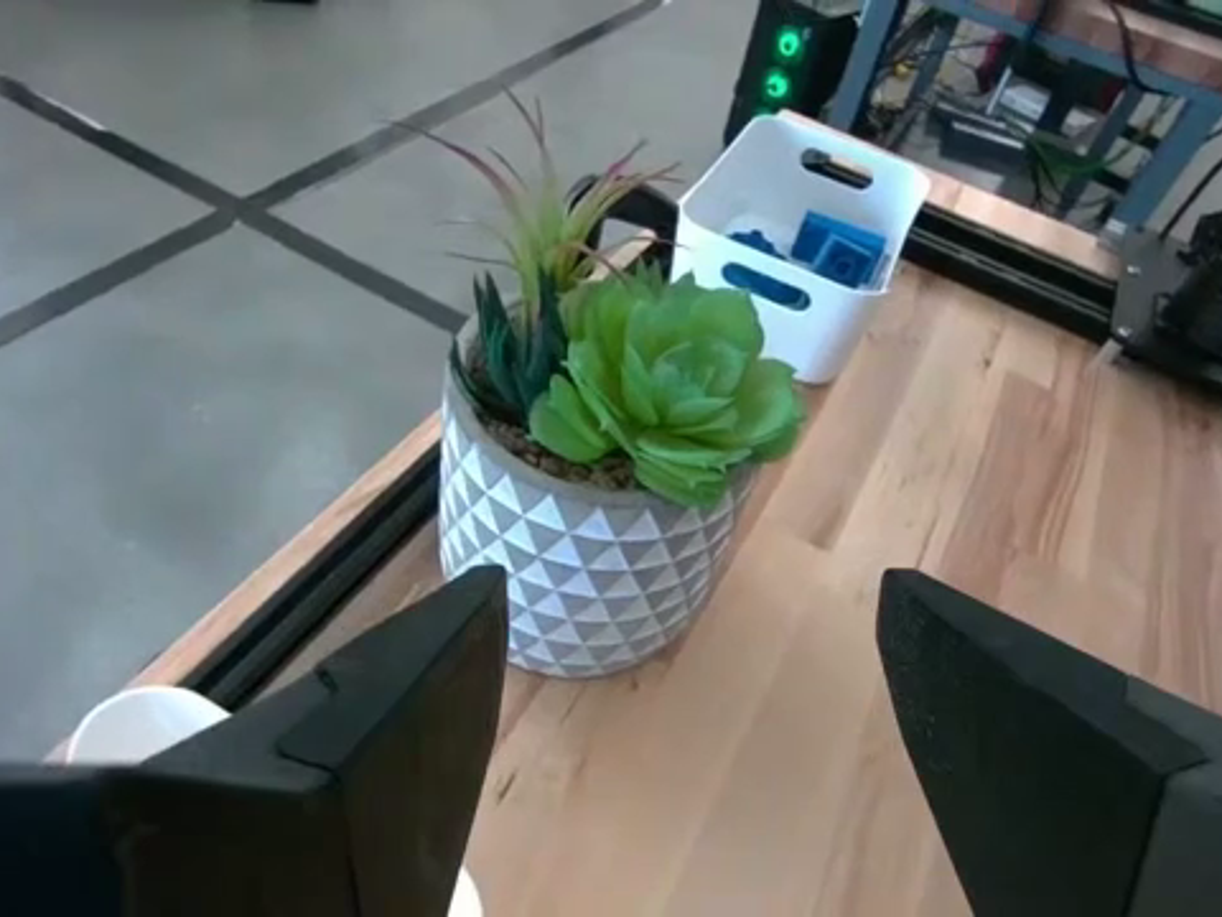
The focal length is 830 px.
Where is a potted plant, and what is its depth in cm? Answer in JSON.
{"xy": [619, 408], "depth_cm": 27.8}
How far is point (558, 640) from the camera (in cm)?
34.2
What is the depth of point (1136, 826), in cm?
6.1
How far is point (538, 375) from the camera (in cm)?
28.0
